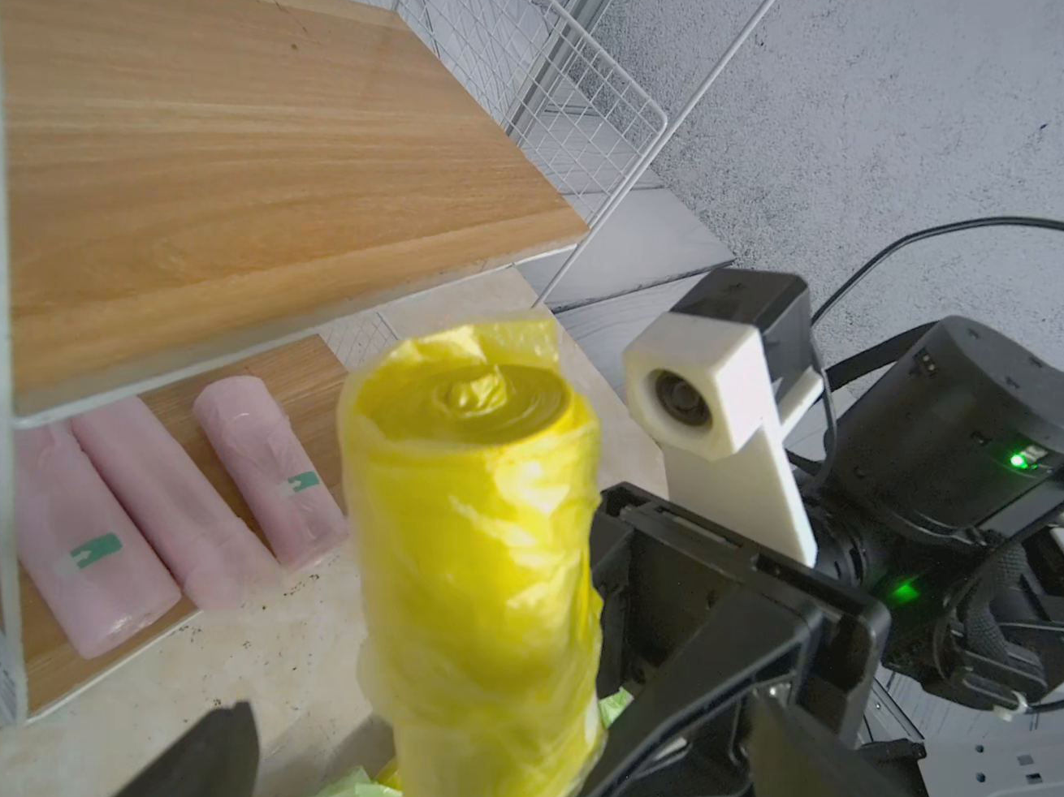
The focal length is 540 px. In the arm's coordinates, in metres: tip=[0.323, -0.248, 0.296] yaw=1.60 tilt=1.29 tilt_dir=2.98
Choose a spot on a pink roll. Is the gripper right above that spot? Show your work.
Pink roll: at (240, 414)
Where the gripper would land: (398, 773)
Offset right in the image ≈ -0.057 m
Offset up in the image ≈ 0.223 m
Image right, in the arm's axes = (cos(yaw), sin(yaw)) = (cos(1.60), sin(1.60)) = (-0.029, 1.000)
Image up, in the arm's axes = (-sin(yaw), cos(yaw)) = (-1.000, -0.029)
Move = offset right · image right + offset up · image up = -0.057 · (-0.029, 1.000) + 0.223 · (-1.000, -0.029) = (-0.221, -0.063) m
Goal = tip + move = (0.323, -0.248) + (-0.221, -0.063) = (0.102, -0.311) m
Distance to move = √((-0.221)² + (-0.063)²) = 0.230 m
Lined up (within 0.02 m)? 0.230 ≥ 0.02, so no
